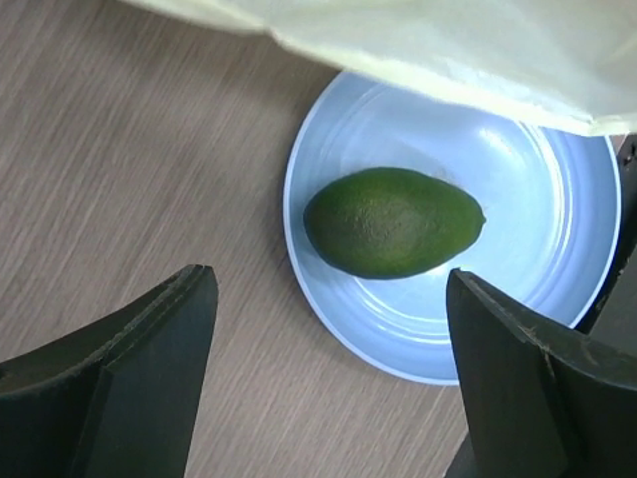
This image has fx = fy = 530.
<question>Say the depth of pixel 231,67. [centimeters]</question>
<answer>28.9 centimeters.</answer>
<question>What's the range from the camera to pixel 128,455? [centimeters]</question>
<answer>9.1 centimeters.</answer>
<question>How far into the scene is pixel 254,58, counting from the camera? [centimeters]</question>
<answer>29.0 centimeters.</answer>
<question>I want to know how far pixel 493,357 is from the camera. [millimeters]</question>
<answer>105 millimeters.</answer>
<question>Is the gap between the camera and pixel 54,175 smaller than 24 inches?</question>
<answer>Yes.</answer>
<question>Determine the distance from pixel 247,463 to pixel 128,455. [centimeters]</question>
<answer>24.0 centimeters.</answer>
